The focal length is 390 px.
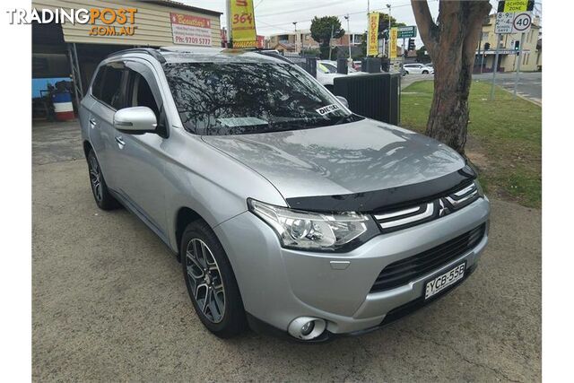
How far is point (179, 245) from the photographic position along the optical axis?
108 inches

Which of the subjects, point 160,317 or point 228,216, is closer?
point 228,216

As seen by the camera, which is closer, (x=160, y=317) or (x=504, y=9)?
(x=160, y=317)

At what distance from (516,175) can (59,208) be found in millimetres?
6319

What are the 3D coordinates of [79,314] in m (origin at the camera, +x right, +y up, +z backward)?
(-1.49, -0.88, -2.81)

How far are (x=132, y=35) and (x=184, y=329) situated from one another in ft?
43.3

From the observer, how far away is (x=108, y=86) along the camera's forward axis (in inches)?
160

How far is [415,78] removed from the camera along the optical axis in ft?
121

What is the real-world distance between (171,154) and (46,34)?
15.5 meters

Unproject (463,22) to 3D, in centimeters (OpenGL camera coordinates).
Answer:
(238, 228, -528)

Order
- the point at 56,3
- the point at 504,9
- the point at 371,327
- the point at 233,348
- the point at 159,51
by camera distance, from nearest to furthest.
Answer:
1. the point at 371,327
2. the point at 233,348
3. the point at 159,51
4. the point at 56,3
5. the point at 504,9

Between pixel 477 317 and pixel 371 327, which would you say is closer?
pixel 371 327

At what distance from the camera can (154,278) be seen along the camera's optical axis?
10.7ft

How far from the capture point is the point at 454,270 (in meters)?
2.25

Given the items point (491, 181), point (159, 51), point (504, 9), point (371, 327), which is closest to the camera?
point (371, 327)

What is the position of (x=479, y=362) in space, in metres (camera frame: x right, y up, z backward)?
(1.15, -1.02, -2.33)

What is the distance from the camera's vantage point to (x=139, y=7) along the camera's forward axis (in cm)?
1328

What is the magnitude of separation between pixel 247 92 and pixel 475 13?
13.1 ft

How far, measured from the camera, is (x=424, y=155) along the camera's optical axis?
2.54 metres

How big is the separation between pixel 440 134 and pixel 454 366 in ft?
13.8

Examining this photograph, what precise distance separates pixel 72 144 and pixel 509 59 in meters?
68.3

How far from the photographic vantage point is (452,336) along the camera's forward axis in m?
2.54

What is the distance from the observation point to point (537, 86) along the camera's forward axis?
2228 cm
